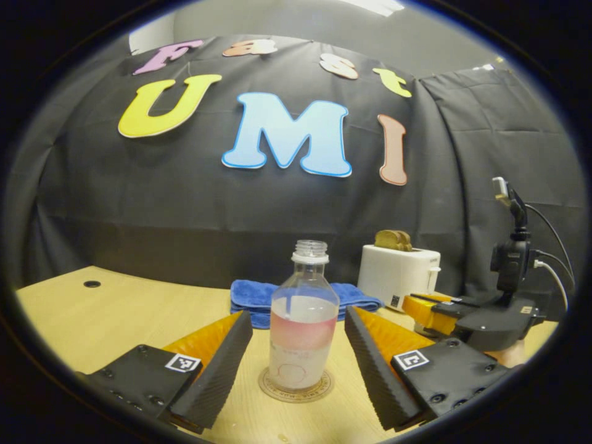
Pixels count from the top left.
(1) Could you estimate how far pixel <342, 357> is from the camera? Answer in a sentence.
Solution: The camera sees pixel <342, 357> at a depth of 23.8 centimeters.
(2) Could you estimate how far pixel <263, 299> is from the camera? Answer in a sentence.
Solution: The camera sees pixel <263, 299> at a depth of 41.0 centimeters.
(3) Could you estimate how far pixel <245, 235> is from the camera? Answer in a sentence.
Solution: The camera sees pixel <245, 235> at a depth of 50.5 centimeters.
